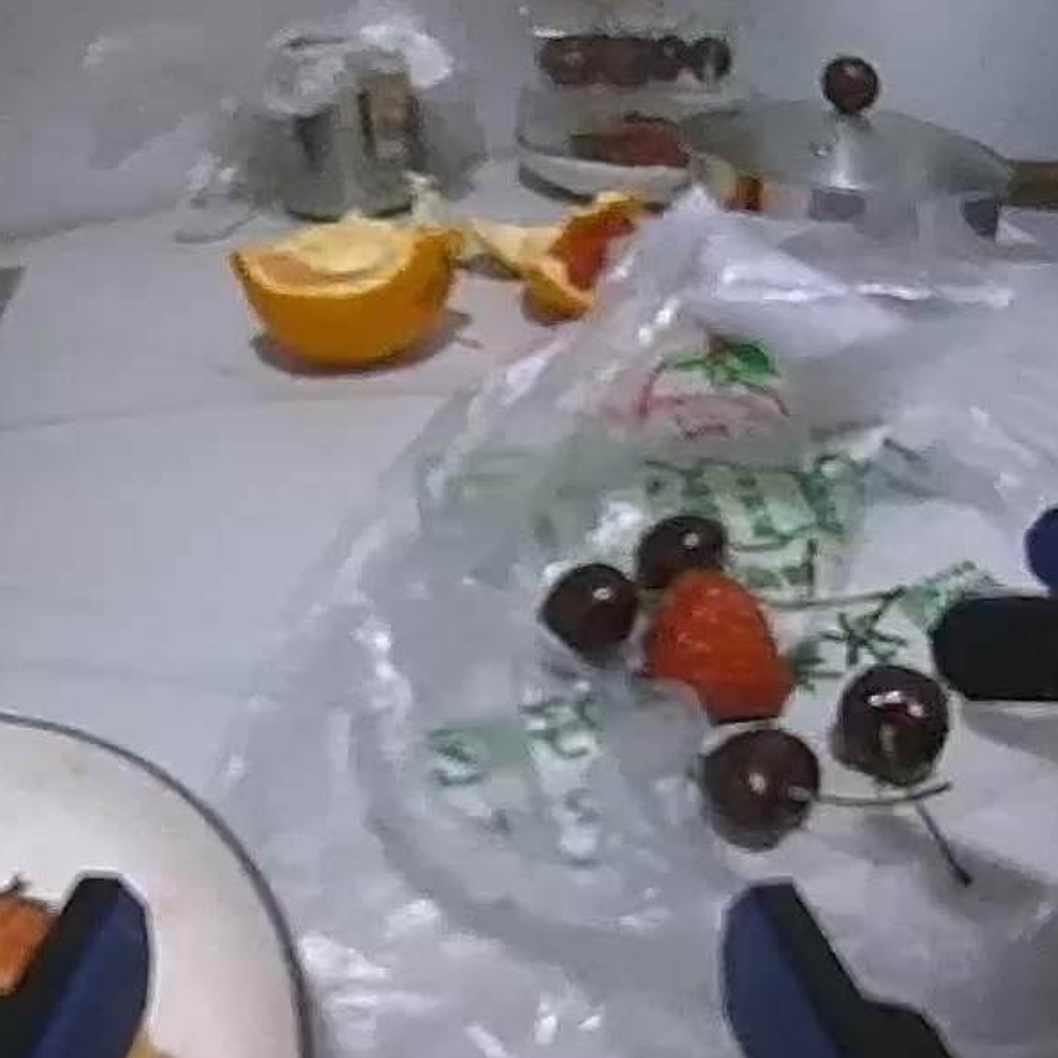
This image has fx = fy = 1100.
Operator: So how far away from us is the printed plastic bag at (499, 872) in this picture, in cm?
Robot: 23.4 cm.
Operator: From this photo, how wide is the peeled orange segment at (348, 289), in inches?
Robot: 3.1 in.
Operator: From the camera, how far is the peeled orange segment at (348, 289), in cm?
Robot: 40.4 cm.
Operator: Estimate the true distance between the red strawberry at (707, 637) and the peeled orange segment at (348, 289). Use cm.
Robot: 21.8 cm.
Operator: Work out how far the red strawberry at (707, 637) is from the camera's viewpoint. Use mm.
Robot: 258 mm.
